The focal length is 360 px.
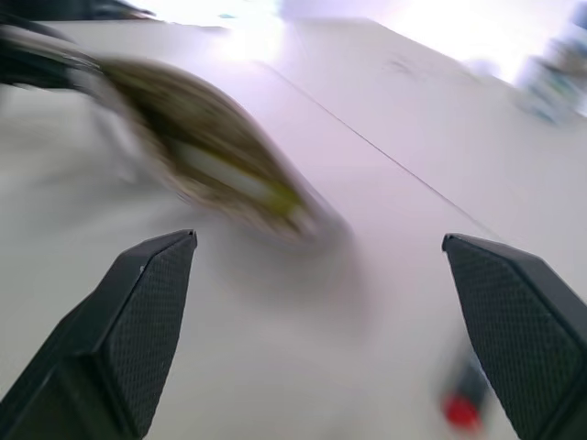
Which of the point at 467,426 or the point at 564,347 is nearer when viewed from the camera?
the point at 564,347

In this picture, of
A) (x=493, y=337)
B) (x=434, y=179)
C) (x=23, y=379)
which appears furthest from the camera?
(x=434, y=179)

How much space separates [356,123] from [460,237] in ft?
1.123

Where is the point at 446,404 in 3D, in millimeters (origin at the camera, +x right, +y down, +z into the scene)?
(76, 90, 174)

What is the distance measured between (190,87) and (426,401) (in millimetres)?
196

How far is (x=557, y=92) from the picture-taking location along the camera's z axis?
0.501 metres

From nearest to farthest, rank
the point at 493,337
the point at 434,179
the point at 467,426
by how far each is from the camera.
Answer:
the point at 493,337 < the point at 467,426 < the point at 434,179

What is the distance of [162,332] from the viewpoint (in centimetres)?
7.6

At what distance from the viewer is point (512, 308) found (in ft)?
0.233

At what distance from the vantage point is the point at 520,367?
6.9cm

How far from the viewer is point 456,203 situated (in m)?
0.316

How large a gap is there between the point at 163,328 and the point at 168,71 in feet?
0.484

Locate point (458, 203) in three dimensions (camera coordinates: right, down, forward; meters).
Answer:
(0.149, -0.014, 0.316)

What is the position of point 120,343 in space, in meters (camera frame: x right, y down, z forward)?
(-0.028, 0.021, 0.060)

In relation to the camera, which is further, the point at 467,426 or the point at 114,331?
the point at 467,426

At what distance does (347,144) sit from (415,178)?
79 mm

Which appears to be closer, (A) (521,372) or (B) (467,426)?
(A) (521,372)

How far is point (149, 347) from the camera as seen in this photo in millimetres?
70

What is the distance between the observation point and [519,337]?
69 mm

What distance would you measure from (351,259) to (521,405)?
17.3 cm

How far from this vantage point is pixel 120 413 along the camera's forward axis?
0.201ft

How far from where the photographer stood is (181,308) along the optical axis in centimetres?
9.0
